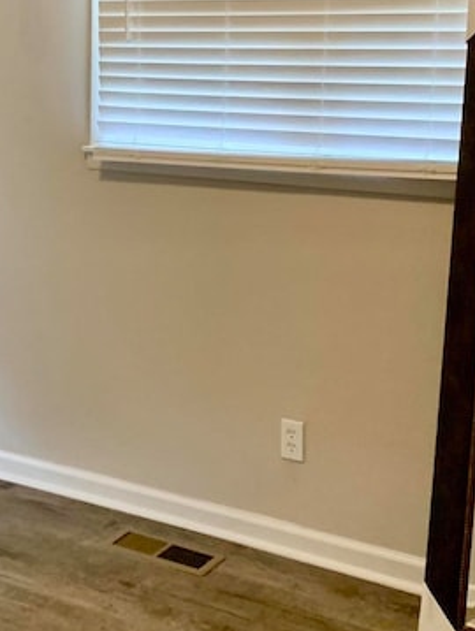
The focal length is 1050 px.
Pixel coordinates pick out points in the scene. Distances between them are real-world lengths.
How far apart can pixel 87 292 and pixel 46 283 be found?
0.54ft

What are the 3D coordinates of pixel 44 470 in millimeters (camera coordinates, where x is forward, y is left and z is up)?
(3578, 652, -519)

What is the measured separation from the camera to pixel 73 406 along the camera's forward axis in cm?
350

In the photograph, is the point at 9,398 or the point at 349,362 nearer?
the point at 349,362

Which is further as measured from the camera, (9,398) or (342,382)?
(9,398)

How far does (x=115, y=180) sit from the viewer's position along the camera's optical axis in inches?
129

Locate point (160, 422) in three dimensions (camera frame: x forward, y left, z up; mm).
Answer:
(3353, 244, -333)

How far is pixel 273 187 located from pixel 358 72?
1.34ft

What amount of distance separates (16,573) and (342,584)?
908mm

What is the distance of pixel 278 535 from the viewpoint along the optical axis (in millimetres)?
3232

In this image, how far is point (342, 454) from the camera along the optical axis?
10.2 feet

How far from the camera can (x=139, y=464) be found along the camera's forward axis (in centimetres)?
342

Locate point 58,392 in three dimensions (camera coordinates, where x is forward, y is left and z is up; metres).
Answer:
(3.52, 0.60, -0.26)

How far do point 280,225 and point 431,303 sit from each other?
475 millimetres

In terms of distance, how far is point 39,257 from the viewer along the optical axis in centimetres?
345

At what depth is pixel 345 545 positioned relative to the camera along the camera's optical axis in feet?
10.3

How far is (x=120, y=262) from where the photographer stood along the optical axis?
130 inches

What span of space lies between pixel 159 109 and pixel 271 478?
1153mm

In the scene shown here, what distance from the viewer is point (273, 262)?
308 cm

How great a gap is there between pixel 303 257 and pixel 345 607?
94cm
